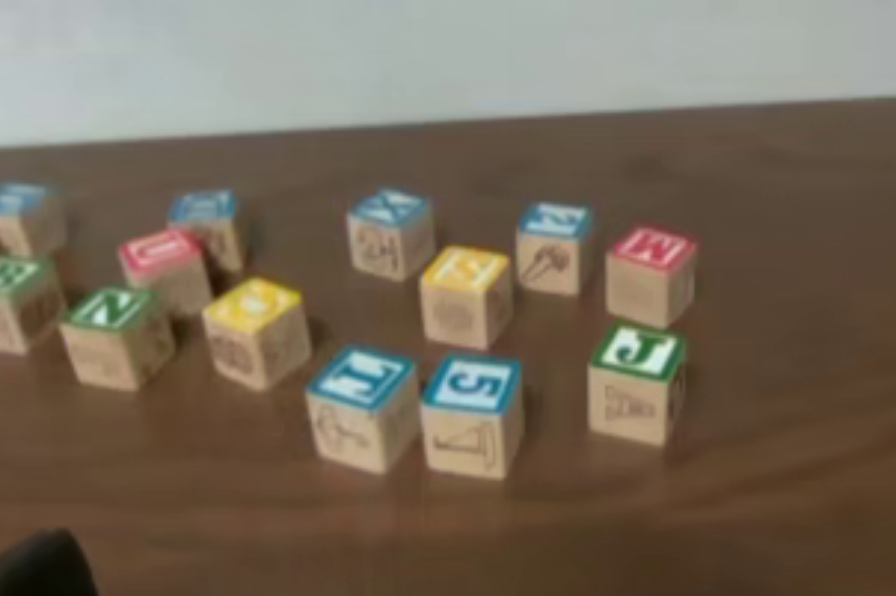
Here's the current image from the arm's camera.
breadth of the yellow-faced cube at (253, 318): 4 centimetres.
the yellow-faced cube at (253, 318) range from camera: 38 centimetres.
